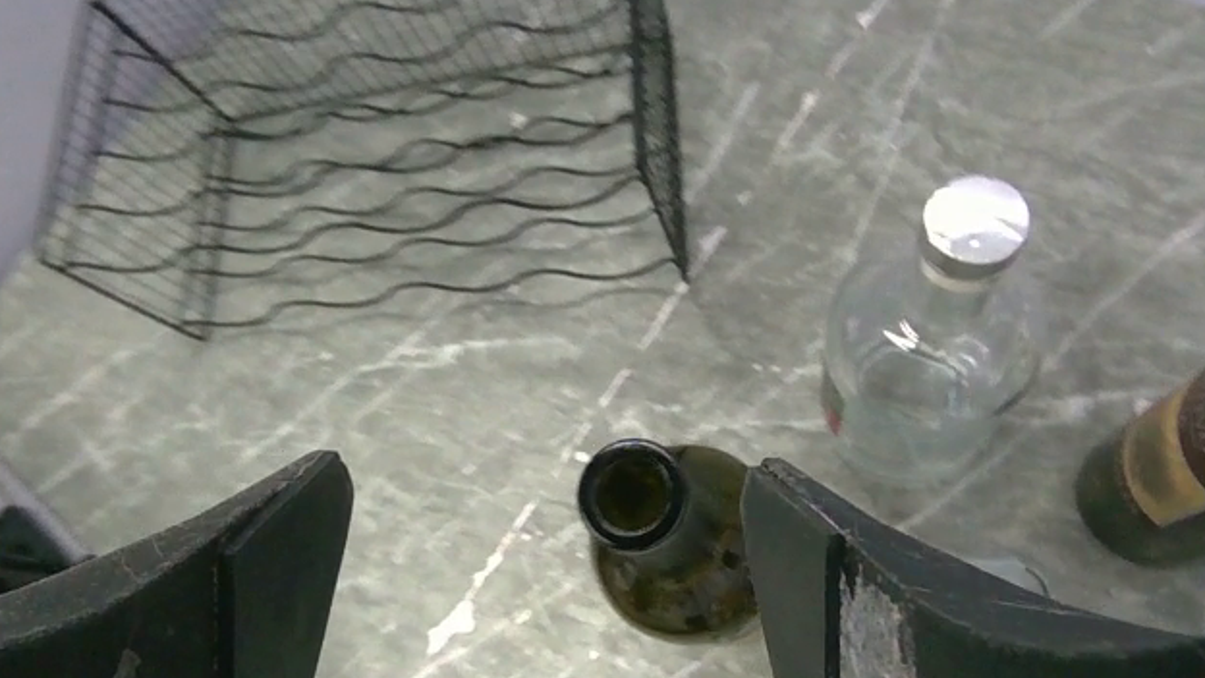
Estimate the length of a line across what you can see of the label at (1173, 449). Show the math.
Physical span: about 4.6 cm
Edges: (1156, 404), (1199, 513)
Span in the image = sqrt((1199 - 1156)^2 + (513 - 404)^2) = 117 px
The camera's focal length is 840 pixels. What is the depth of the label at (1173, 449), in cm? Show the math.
Distance from the camera = focal length * physical span / span in the image = 840 * 4.6 / 117 = 33.0 cm
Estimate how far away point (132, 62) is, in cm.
71.6
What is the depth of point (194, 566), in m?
0.093
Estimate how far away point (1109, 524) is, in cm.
41.3
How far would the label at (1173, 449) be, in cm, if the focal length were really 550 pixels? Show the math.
Distance from the camera = focal length * physical span / span in the image = 550 * 4.6 / 117 = 21.6 cm
